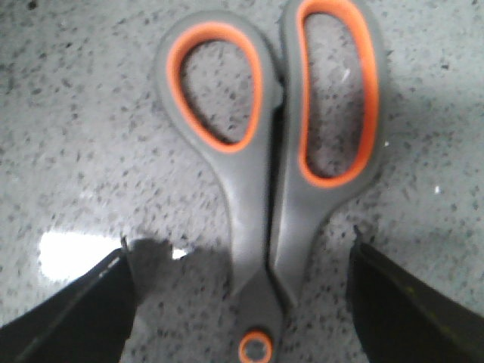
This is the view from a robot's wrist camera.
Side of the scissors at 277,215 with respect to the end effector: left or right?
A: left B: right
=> B
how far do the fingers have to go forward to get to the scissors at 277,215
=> 0.9 centimeters
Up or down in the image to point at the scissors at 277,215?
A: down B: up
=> B
